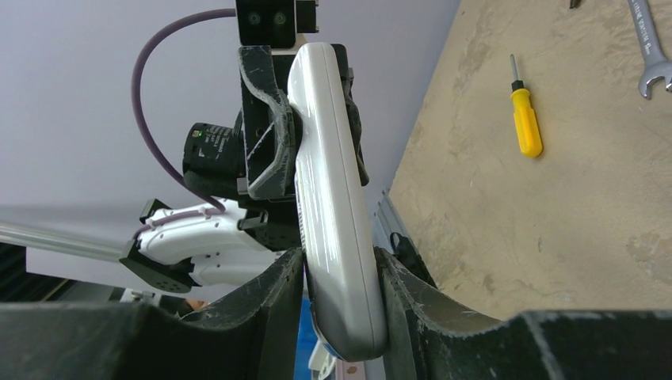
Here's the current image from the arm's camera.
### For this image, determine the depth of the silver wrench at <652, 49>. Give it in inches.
Approximately 9.8 in.

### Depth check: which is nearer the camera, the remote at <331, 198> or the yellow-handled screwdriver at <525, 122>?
The remote.

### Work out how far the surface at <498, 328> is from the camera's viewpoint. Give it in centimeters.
Approximately 4.1 cm.

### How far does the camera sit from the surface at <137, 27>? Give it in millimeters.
Approximately 627 mm.

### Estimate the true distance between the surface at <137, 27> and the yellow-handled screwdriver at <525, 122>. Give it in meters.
Approximately 0.672 m.

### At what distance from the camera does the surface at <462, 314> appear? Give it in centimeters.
Approximately 7.5 cm.

